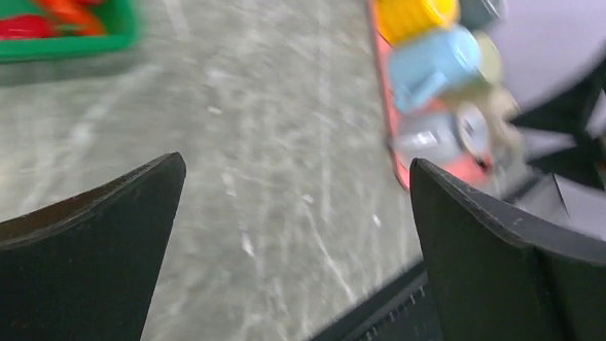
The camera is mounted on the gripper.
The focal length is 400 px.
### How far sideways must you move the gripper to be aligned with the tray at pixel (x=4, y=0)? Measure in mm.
left: 243 mm

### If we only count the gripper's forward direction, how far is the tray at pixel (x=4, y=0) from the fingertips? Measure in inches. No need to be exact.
8 in

